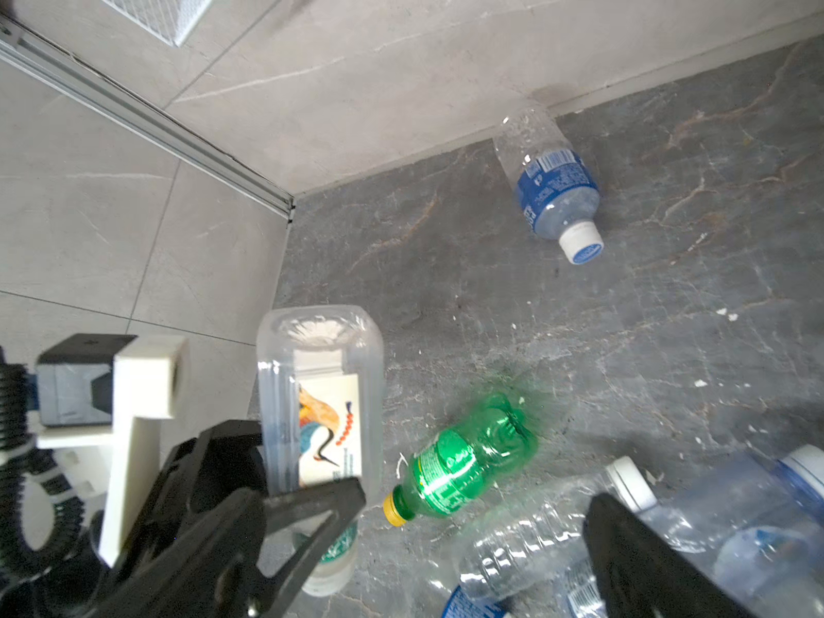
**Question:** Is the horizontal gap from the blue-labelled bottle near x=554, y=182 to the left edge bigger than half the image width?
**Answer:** yes

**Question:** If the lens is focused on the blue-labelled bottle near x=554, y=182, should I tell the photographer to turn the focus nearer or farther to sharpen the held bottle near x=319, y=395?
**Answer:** nearer

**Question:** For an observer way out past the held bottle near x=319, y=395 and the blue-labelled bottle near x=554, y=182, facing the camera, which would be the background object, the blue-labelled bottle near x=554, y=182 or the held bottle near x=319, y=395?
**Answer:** the held bottle

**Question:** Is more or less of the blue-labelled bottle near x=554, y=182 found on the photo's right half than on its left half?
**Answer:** more

